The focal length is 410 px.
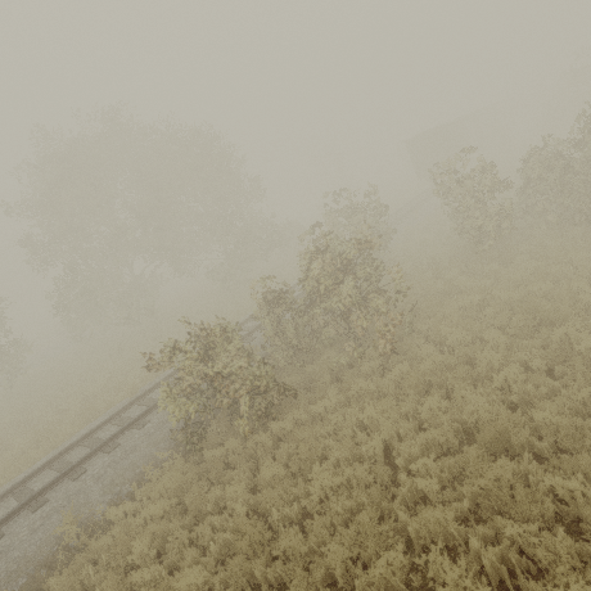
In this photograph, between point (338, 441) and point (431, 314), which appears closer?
point (338, 441)

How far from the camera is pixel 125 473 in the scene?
1077 centimetres

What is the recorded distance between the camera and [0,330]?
23.9 meters

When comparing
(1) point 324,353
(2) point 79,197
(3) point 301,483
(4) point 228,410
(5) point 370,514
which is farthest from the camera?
(2) point 79,197

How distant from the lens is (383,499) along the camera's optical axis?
734cm

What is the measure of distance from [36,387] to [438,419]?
2448 cm

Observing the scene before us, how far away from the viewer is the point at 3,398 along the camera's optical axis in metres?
24.2

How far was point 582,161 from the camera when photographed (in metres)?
14.8

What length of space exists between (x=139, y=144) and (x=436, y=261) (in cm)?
2042

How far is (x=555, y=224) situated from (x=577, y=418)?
10492 mm

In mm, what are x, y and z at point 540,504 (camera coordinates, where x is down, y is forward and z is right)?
(2835, 6178, 3349)

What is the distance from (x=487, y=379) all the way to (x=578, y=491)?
149 inches

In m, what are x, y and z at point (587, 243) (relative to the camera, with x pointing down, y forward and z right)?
(-1.73, 13.54, 9.25)

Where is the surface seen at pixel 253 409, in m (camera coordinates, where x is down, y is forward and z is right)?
(3.10, 11.71, -1.20)

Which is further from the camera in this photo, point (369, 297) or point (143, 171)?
point (143, 171)

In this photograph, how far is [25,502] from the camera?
10.5 metres

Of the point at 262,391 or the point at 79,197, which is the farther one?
the point at 79,197

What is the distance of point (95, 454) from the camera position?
11862 mm

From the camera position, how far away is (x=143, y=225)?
25451mm

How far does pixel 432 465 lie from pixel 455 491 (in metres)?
0.48

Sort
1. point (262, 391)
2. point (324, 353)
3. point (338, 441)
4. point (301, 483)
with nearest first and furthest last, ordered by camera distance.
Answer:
point (301, 483), point (338, 441), point (262, 391), point (324, 353)

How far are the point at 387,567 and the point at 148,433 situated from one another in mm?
8228
